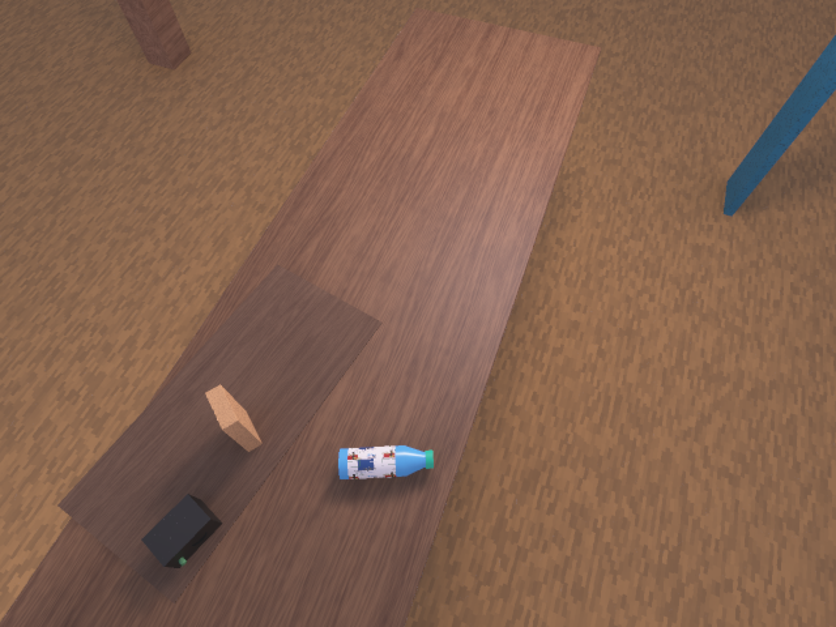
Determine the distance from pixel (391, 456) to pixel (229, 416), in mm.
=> 266
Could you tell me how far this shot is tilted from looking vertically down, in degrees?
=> 29
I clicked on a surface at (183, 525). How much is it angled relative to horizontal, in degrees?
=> 0
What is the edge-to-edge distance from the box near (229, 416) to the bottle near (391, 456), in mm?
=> 145
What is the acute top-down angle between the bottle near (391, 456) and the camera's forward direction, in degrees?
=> 88
